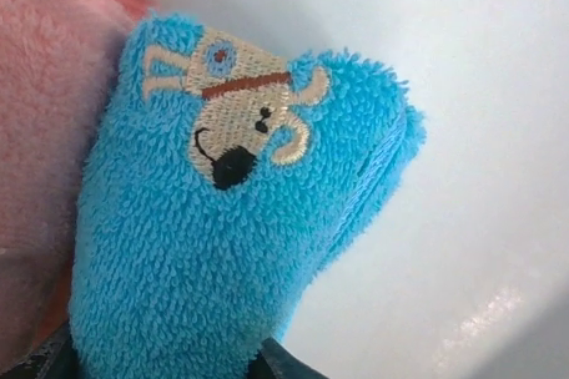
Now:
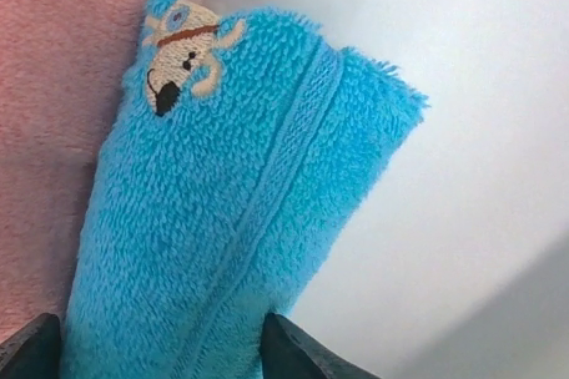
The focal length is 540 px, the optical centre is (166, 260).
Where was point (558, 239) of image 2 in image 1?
[543, 314]
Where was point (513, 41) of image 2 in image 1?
[500, 105]
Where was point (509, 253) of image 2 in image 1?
[492, 329]
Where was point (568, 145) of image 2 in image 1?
[555, 216]
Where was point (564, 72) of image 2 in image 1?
[552, 139]
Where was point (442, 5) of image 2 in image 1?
[424, 63]
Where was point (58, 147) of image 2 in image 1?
out of view
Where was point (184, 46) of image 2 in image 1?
moved
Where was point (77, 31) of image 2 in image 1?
out of view
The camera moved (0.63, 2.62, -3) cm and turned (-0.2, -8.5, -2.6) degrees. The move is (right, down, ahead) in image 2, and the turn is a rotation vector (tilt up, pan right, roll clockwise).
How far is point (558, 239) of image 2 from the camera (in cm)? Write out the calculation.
Same point in image 1: (543, 314)
Lens distortion: small
Without the rotation = (543, 314) rotated by (0.2, 8.5, 2.6) degrees = (673, 340)
Shift in x = 673 - 558 = 115 px
Pixels from centre = 673 - 166 = 507 px
Depth = (focal length × move right - pixels from centre × move ahead) / shift = (540 × 0.63 - 507 × (-3)) / 115 = (340.2 - (-1521)) / 115 = 1861.2 / 115 = 16.2 cm
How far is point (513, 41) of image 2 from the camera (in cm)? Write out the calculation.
Same point in image 1: (500, 105)
Lens distortion: small
Without the rotation = (500, 105) rotated by (0.2, 8.5, 2.6) degrees = (631, 104)
Shift in x = 631 - 513 = 118 px
Pixels from centre = 631 - 166 = 465 px
Depth = (focal length × move right - pixels from centre × move ahead) / shift = (540 × 0.63 - 465 × (-3)) / 118 = (340.2 - (-1395)) / 118 = 1735.2 / 118 = 14.7 cm
